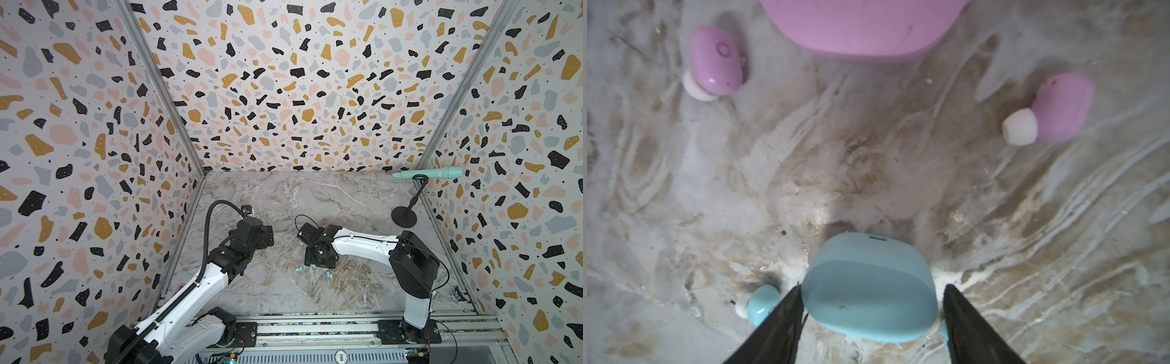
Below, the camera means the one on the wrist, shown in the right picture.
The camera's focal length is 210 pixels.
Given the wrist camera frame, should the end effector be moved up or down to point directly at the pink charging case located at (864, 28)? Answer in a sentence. I'd say up.
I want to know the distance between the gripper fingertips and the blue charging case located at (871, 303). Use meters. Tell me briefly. roughly 0.013 m
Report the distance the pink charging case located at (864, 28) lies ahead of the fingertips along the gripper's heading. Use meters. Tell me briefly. 0.005 m or so.
